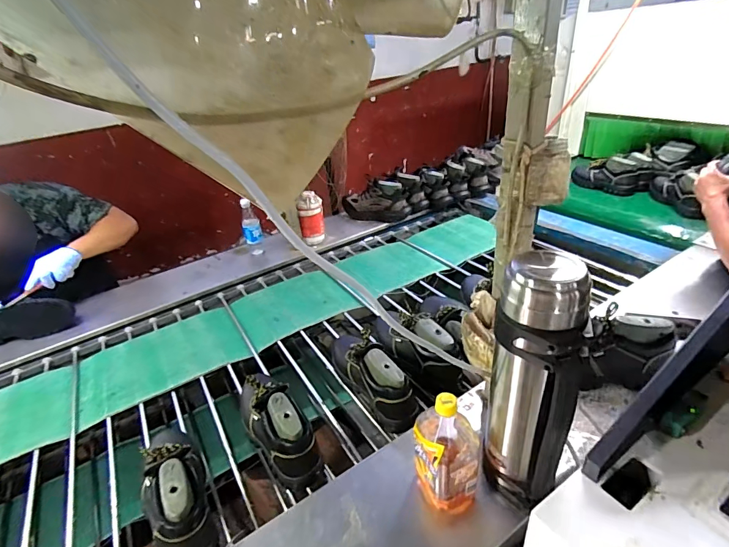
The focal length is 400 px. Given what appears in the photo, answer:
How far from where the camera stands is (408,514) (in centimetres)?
63.8

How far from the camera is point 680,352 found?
54.9 centimetres

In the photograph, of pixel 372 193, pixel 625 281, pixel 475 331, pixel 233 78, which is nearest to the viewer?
pixel 233 78

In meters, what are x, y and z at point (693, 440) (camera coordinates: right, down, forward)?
(0.450, 0.229, 0.550)

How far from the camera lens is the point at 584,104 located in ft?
6.376

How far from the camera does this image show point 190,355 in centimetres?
104.7

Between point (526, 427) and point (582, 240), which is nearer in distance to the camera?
point (526, 427)

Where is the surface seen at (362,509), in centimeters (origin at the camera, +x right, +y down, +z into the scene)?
(-0.2, 38.1, 64.8)

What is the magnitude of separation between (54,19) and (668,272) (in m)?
1.404

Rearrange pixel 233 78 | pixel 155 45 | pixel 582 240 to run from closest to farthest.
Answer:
pixel 155 45, pixel 233 78, pixel 582 240

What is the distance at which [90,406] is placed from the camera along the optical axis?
899 mm

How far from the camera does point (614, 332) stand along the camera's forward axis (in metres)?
0.779

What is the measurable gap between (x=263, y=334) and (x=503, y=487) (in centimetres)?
68.8

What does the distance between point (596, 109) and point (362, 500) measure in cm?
203.4

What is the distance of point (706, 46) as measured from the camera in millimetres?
1544

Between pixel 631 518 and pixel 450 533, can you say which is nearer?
pixel 631 518

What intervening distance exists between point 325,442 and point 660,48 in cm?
201.2

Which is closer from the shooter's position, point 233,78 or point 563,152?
point 233,78

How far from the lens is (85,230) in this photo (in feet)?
4.271

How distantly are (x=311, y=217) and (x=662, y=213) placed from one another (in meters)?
1.277

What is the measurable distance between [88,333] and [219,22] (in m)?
1.113

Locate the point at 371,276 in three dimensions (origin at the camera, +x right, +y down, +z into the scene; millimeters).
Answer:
(24, 11, 1352)

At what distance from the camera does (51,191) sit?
4.257 ft
